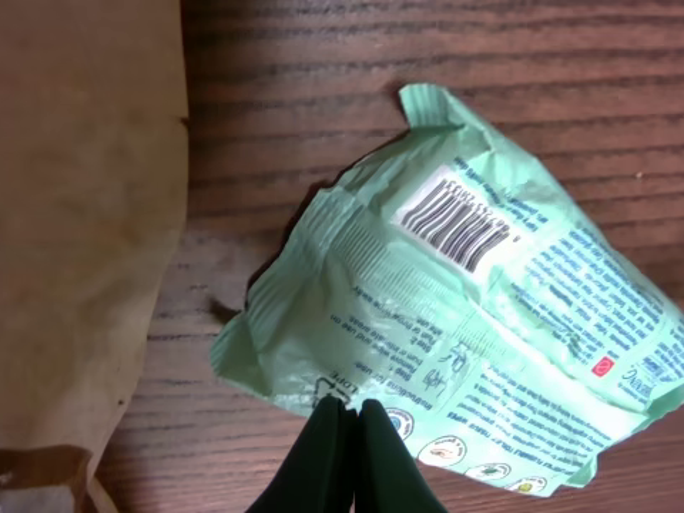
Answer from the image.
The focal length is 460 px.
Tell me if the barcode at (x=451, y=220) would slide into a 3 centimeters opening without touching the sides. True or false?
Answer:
True.
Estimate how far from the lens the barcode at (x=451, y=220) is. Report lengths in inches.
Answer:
About 3.8 inches.
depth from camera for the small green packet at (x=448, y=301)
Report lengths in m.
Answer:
About 0.101 meters.
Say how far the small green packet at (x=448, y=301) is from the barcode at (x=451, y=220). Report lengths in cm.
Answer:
About 1.8 centimeters.
